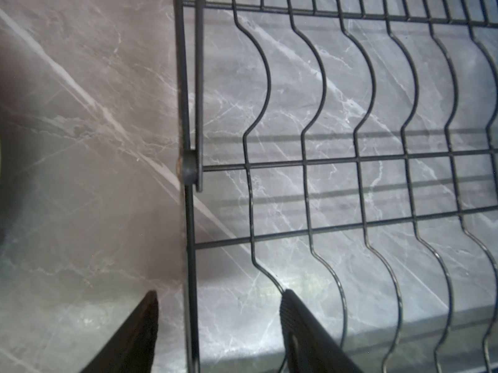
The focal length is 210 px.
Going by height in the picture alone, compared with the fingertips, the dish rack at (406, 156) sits higher.
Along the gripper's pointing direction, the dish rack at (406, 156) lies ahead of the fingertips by 9.1 centimetres.
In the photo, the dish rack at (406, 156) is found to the right of the gripper.
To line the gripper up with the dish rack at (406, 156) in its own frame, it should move 14.3 centimetres right and 3.2 centimetres up.
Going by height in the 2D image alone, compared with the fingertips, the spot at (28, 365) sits lower.
